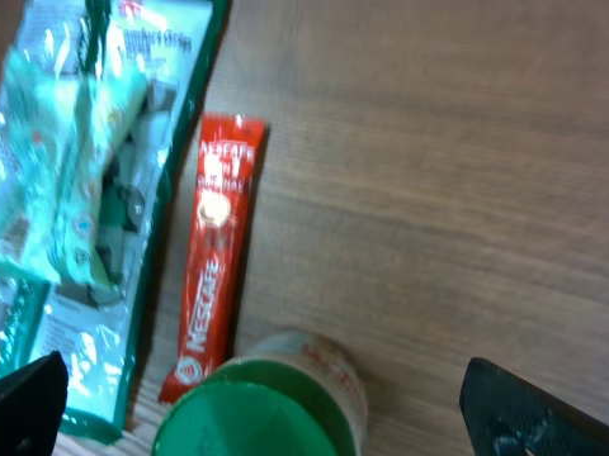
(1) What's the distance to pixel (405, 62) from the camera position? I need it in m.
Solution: ~0.204 meters
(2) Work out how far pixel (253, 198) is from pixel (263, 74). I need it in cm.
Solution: ~6.7 centimeters
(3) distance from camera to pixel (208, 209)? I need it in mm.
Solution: ~208 millimeters
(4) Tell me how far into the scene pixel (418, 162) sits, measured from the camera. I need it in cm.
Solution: ~20.0 centimeters
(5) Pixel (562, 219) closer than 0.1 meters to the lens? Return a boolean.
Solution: false
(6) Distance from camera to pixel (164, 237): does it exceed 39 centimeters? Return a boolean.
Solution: false
